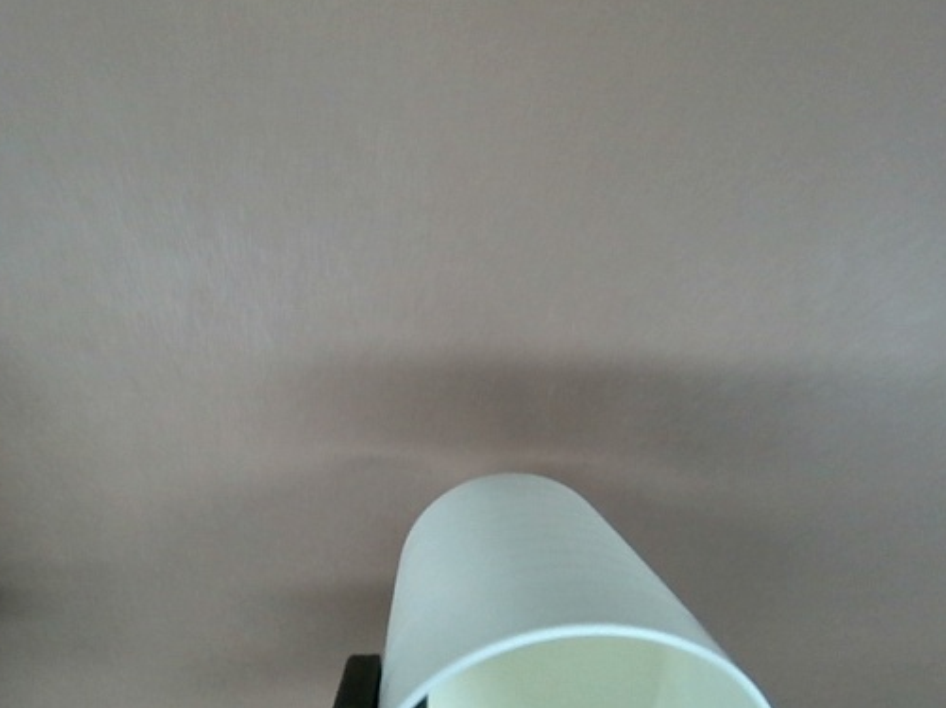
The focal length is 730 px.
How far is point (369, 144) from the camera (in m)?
0.23
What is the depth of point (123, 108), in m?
0.22
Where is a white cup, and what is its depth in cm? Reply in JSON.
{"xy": [540, 637], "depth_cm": 11.5}
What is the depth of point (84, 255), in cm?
22.7
